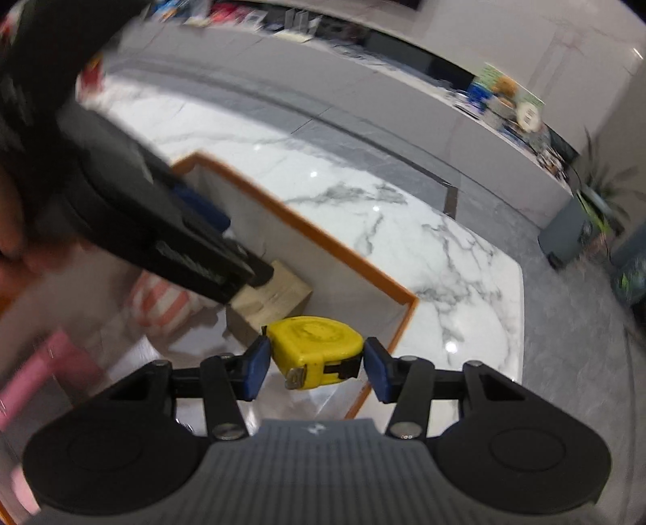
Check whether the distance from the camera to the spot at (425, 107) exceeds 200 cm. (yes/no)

no

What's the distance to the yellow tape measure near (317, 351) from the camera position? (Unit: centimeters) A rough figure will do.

around 13 cm

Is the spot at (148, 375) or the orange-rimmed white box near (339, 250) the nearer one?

the spot at (148, 375)

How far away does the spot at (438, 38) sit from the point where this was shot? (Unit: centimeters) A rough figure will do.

around 117 cm

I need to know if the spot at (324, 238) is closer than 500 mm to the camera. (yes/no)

yes

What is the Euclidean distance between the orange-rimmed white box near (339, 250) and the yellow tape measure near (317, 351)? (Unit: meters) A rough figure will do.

around 0.10 m

